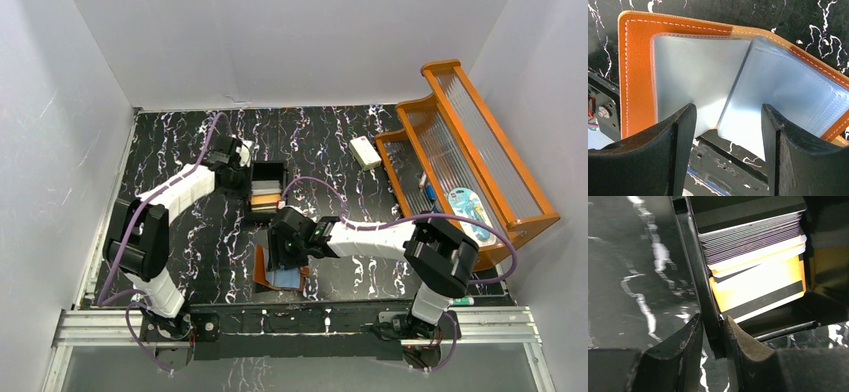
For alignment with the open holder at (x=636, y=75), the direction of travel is left.
